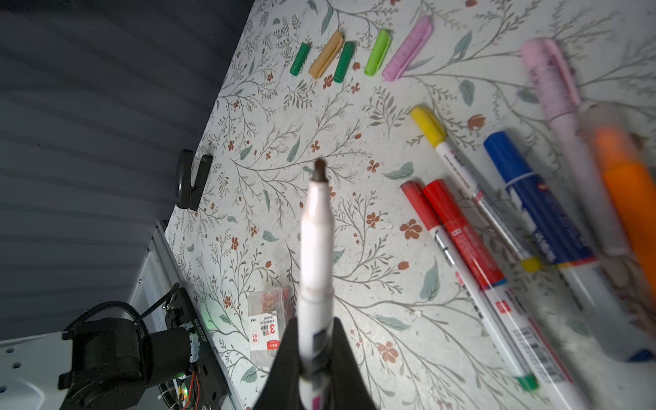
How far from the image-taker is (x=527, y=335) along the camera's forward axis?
132mm

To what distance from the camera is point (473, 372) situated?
6.08 inches

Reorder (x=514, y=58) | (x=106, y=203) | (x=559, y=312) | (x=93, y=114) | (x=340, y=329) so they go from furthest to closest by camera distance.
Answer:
(x=106, y=203) > (x=93, y=114) > (x=514, y=58) > (x=559, y=312) > (x=340, y=329)

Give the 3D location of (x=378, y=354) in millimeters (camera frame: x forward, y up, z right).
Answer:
(194, -122, 52)

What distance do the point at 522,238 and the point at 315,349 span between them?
0.513 ft

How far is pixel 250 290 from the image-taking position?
0.306 metres

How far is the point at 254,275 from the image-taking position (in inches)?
12.10

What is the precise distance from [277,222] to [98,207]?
43.2cm

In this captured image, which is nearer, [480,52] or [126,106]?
[480,52]

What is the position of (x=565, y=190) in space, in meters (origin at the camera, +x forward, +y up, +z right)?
(0.143, 0.006, 0.157)

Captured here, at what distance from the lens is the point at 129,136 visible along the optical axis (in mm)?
456

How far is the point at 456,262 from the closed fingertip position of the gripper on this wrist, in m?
0.122

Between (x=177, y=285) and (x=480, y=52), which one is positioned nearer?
(x=480, y=52)

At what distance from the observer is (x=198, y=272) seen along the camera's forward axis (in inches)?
15.61

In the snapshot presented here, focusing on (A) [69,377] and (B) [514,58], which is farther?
(A) [69,377]

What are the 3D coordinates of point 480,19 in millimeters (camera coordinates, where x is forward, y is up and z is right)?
(191, 142, 138)

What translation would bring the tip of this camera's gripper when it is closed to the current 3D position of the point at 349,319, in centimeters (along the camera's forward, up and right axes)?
(12.1, -5.4, 3.2)

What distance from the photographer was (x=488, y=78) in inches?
7.09

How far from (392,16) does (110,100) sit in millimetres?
487

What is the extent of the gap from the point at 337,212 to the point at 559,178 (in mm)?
167

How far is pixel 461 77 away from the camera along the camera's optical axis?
0.633ft

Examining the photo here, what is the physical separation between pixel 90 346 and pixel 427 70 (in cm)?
44.3

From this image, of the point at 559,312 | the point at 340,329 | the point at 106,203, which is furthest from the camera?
the point at 106,203

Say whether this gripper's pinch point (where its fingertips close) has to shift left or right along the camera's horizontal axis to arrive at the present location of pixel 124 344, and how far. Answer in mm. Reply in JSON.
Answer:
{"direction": "left", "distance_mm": 229}

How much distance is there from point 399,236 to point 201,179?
0.378 meters

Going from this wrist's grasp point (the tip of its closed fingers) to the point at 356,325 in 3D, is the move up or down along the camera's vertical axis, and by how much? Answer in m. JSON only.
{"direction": "down", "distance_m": 0.057}

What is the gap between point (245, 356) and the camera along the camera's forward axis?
0.290 metres
